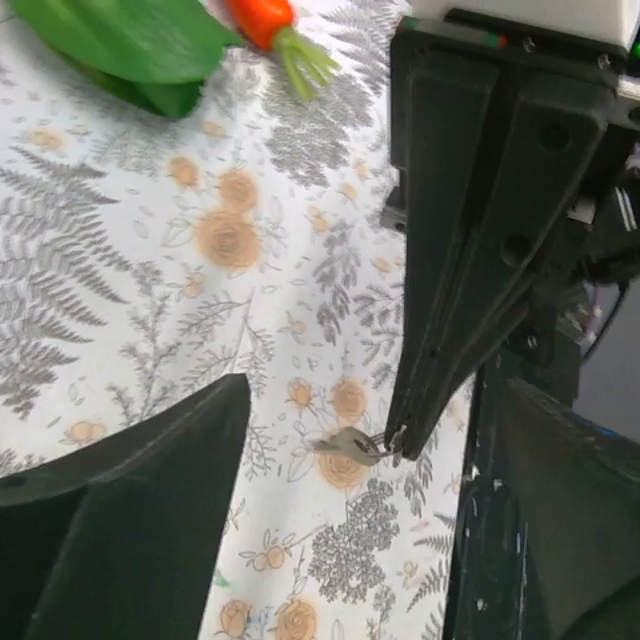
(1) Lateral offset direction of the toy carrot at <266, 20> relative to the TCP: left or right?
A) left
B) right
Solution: A) left
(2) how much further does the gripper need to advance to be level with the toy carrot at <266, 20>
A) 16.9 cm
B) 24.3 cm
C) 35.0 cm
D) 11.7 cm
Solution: C) 35.0 cm
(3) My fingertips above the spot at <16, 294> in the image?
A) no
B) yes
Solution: A) no
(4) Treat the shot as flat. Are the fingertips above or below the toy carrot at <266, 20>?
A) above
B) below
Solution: B) below
